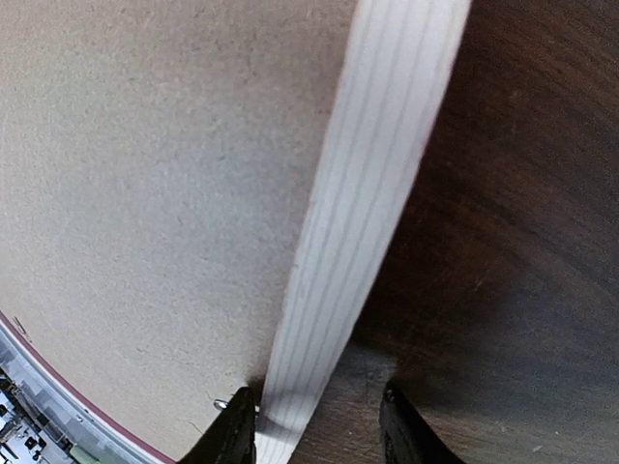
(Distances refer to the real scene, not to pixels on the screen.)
The point at (362, 332) and the point at (315, 316) are 22 mm apart.
The point at (341, 337) and the point at (555, 396) are 74 mm apart.
The point at (363, 323) and the point at (225, 161) are 51 mm apart.
Looking through the camera, the point at (315, 316) is about 65 mm away.
The distance from the camera to the point at (341, 337) comes out to 65 mm.
Along the camera's viewing axis, the point at (555, 396) is 72 mm out.
